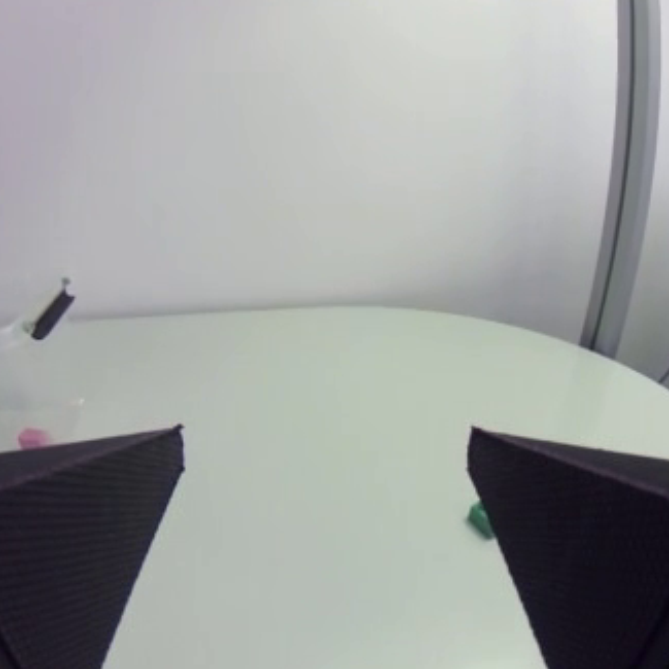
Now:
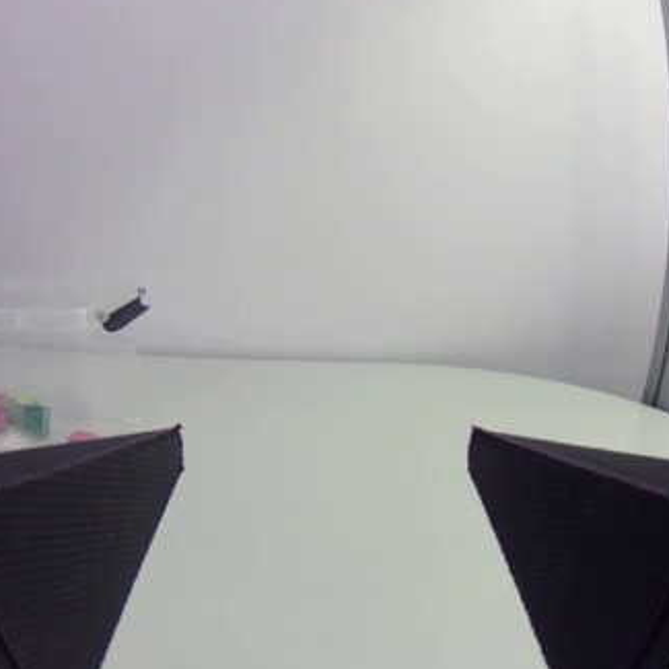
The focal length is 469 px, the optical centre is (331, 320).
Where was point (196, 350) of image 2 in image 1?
[132, 311]
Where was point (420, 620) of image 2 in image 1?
[356, 597]
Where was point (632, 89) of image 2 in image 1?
[576, 23]
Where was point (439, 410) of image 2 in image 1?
[373, 362]
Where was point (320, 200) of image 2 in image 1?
[242, 150]
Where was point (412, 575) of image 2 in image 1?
[348, 550]
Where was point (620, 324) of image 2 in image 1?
[559, 257]
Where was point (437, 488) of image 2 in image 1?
[370, 454]
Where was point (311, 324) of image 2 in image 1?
[243, 274]
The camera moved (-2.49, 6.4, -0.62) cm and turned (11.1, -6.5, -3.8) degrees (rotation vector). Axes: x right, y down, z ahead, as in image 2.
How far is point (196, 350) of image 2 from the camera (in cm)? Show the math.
In image 1: (132, 311)
Lens distortion: too large to triangulate
Depth by eye ≈ 81.4 cm
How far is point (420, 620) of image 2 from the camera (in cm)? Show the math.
In image 1: (356, 597)
Lens distortion: too large to triangulate
Depth by eye ≈ 26.8 cm
